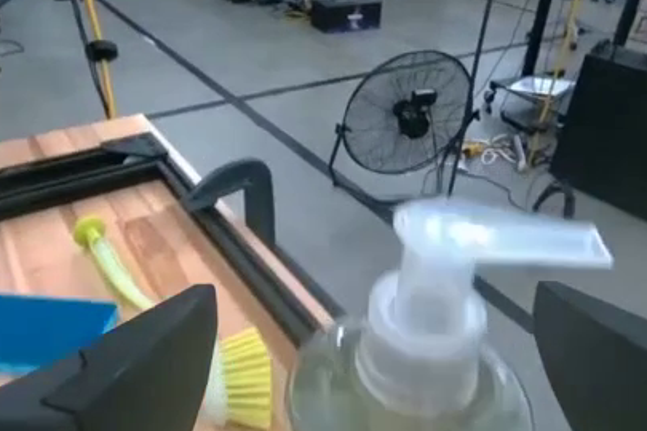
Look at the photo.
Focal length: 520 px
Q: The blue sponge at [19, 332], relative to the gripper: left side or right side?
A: left
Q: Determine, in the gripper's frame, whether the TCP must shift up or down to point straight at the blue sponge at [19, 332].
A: down
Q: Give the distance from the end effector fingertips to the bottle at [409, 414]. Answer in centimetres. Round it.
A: ~3cm
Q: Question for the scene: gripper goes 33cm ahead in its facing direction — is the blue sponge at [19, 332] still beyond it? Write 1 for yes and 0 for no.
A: 0
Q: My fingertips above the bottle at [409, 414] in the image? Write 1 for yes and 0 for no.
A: 1
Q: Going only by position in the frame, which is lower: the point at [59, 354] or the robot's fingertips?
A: the point at [59, 354]
